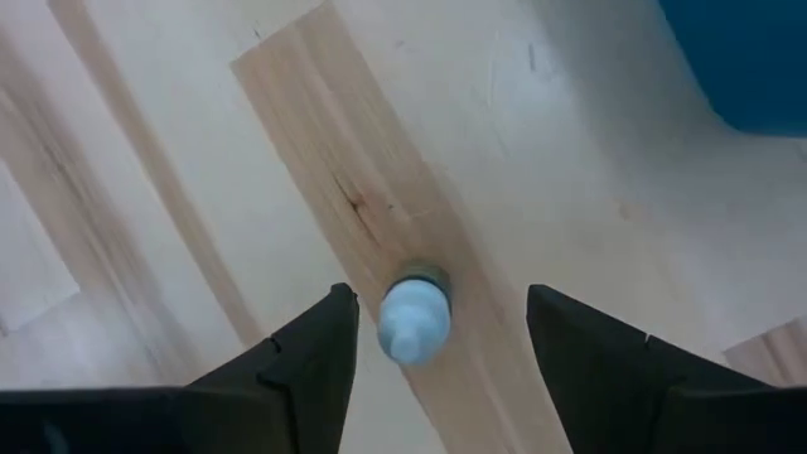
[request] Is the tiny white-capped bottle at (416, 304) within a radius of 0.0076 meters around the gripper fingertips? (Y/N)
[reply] N.
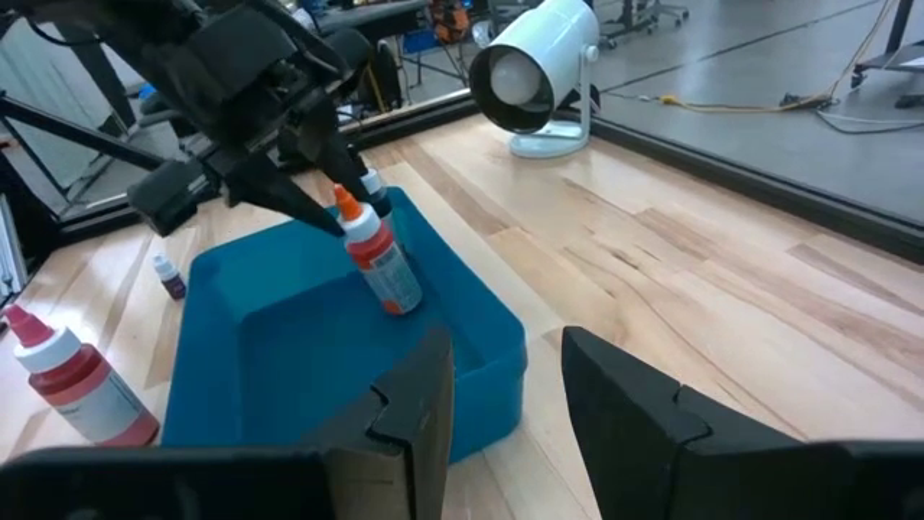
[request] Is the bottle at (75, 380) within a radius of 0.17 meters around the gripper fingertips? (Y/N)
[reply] N.
